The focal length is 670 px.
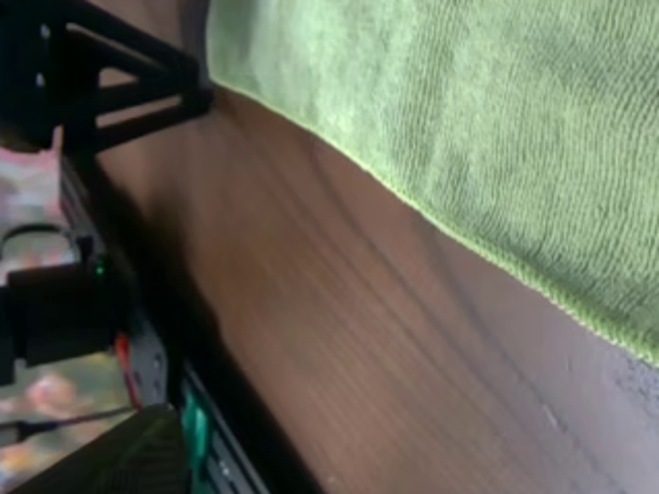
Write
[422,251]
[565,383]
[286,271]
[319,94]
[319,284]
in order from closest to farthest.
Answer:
[565,383] → [422,251] → [319,94] → [319,284] → [286,271]

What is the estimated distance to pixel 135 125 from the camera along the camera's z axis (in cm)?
36.5

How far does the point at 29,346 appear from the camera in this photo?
0.43m

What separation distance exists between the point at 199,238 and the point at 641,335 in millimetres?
300

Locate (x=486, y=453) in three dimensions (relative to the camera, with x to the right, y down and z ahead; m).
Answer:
(0.052, 0.068, 0.220)

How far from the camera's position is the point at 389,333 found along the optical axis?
25.9 cm

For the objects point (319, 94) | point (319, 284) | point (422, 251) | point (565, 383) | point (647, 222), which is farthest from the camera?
point (319, 284)

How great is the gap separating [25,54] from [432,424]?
0.22 meters

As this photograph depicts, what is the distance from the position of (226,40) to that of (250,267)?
11.5cm

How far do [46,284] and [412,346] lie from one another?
0.29m

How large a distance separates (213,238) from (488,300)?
0.719ft

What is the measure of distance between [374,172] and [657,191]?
0.11 meters

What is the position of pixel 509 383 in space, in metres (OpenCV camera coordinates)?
(0.057, 0.043, 0.206)

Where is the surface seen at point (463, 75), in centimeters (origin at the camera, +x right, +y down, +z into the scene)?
(4.2, -5.3, 20.2)

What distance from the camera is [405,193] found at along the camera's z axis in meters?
0.23

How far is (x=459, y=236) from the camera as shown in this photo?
20.7 centimetres

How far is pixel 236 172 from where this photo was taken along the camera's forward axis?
359mm

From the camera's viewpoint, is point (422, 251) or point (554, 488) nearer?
point (554, 488)

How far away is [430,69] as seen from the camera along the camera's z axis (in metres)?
0.21

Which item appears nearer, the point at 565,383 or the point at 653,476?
the point at 653,476

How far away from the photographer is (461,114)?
8.09 inches

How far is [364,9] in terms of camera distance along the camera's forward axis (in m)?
0.24
